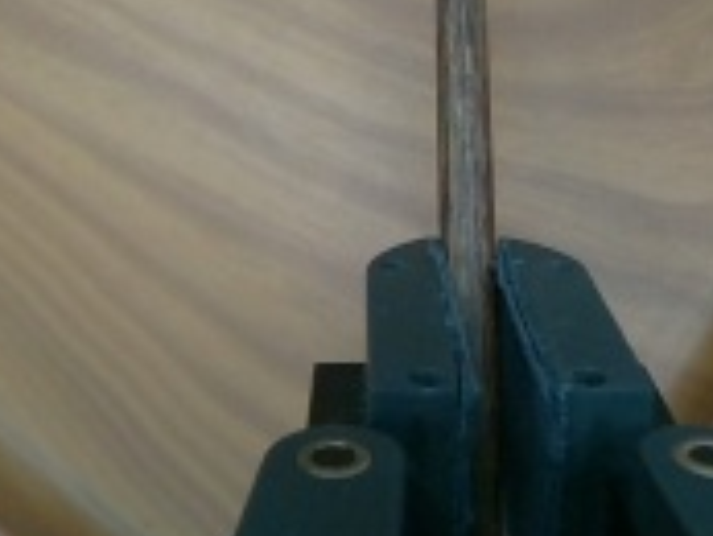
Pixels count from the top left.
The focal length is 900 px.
Point (x=257, y=385) is how far from the camera, in millimetres? Answer: 135 millimetres.
What is the Euclidean distance between point (x=657, y=340) and point (x=10, y=286), in millimetres? Answer: 100 millimetres.
Tell me whether point (x=657, y=340) is closer to the camera than point (x=459, y=344). Answer: No.
Could you estimate how far point (x=302, y=138) is from the camera, in millimetres? Answer: 141 millimetres.
Please verify whether the lens is less than 87 millimetres from point (x=265, y=397). Answer: No.
I'd like the distance from the camera to point (x=10, y=286). In millimetres, please. Answer: 144 millimetres.
Estimate the camera's range to point (x=521, y=331). In millimetres, please. Answer: 87 millimetres.
